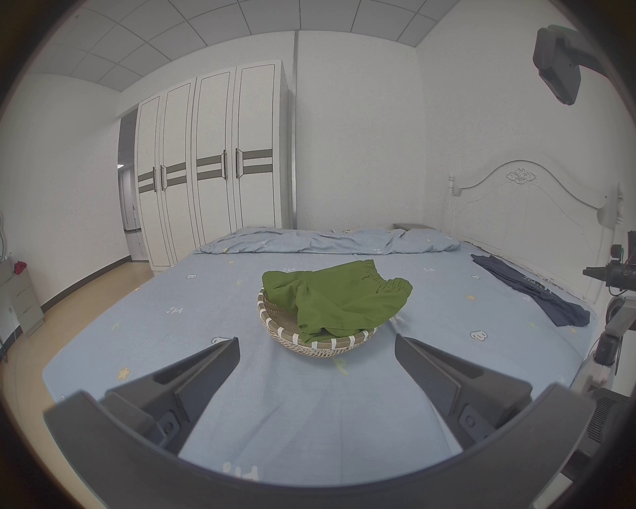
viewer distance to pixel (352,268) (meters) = 0.42
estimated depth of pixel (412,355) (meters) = 0.07
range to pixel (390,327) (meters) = 0.37
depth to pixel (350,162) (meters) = 1.71
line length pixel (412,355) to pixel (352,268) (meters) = 0.34
